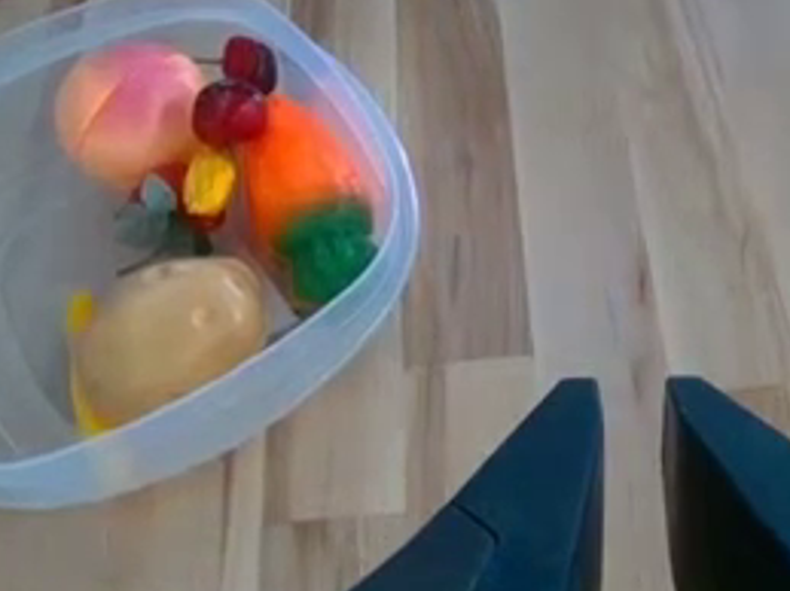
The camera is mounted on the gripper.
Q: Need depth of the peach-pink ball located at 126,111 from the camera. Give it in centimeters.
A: Looks like 33.1 centimeters.
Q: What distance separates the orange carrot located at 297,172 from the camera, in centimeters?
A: 32.7 centimeters, roughly.
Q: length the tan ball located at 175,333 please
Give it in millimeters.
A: 60 millimeters.
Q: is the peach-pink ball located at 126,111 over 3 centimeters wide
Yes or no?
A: Yes
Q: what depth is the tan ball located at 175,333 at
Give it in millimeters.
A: 285 millimeters.
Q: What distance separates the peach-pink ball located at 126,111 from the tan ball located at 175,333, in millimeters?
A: Around 91 millimeters, point to point.
